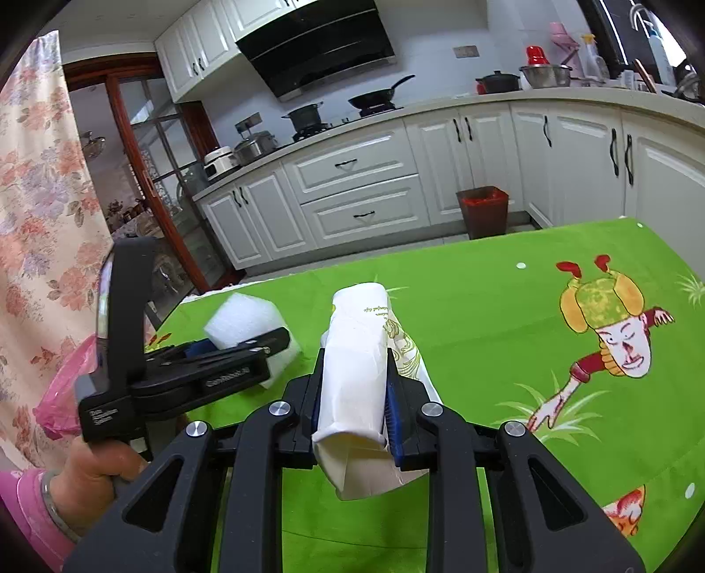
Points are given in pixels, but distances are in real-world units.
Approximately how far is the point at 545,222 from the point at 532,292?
120.9 centimetres

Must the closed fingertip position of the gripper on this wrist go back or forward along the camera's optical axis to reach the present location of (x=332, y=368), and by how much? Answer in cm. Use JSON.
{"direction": "back", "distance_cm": 3.6}

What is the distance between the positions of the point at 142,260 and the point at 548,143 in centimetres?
124.2

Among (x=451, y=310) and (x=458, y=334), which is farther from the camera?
(x=451, y=310)

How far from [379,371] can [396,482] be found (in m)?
0.044

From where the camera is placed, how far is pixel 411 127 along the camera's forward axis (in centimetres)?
120.1

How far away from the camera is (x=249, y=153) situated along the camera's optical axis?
5.350 feet

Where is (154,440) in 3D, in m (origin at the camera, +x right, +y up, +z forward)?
(-0.113, -0.085, 0.105)

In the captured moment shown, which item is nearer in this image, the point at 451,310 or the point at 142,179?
the point at 451,310

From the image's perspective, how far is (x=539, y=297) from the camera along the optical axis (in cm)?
19.3

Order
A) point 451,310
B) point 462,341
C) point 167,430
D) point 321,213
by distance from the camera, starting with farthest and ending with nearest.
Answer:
point 321,213, point 451,310, point 462,341, point 167,430

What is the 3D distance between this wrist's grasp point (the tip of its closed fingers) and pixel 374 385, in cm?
4.2

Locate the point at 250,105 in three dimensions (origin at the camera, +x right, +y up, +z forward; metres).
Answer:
(-0.832, 1.492, 1.684)

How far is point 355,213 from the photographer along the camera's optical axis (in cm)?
156.7

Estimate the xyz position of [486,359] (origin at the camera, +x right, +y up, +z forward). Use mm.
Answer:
(93, -48, 170)

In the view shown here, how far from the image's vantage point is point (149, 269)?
125mm

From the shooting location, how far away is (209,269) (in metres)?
1.983

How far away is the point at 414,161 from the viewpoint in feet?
4.310

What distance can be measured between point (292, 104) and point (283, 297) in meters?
1.963

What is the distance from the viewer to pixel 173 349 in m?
0.198

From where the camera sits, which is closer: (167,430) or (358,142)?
(167,430)

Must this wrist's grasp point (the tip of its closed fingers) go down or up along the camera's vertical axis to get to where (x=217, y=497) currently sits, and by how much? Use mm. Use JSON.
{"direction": "down", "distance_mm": 21}

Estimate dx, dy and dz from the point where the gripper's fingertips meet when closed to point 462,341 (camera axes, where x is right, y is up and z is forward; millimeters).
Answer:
(81, -1, 62)

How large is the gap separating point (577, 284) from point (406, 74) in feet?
6.283

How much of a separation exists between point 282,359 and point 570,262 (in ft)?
0.963

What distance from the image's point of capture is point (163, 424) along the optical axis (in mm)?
113

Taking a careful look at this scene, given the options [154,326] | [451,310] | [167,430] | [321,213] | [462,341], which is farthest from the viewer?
[321,213]
